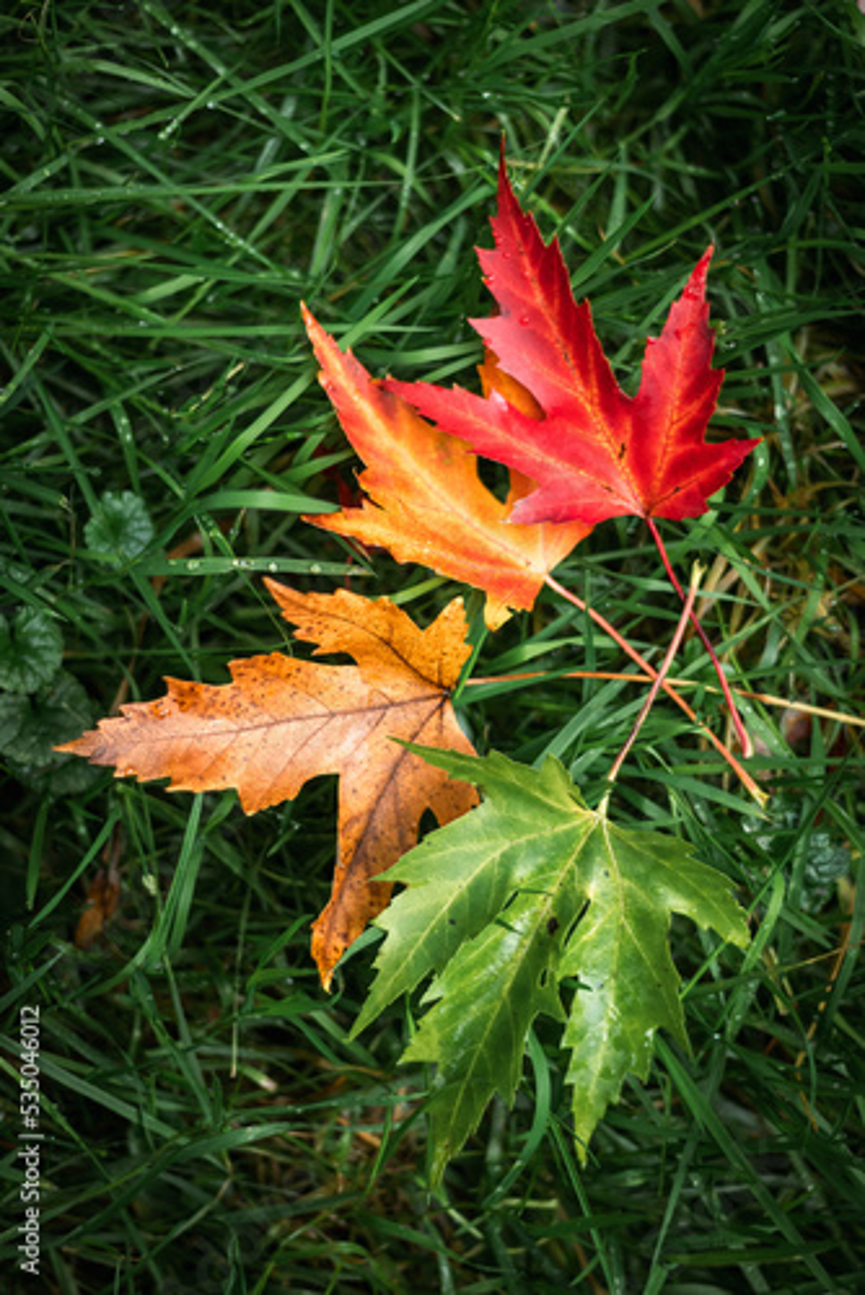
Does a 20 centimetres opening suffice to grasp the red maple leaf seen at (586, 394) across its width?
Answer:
Yes.
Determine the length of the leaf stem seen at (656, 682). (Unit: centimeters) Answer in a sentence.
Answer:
It measures roughly 6.1 centimetres.
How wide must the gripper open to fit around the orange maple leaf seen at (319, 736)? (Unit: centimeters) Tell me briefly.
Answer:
Somewhere near 8.9 centimetres.
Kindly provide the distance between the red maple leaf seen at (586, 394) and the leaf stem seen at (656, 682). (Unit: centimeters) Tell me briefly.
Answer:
6.9 centimetres or so.
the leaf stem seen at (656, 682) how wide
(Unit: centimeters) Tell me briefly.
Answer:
About 0.2 centimetres.
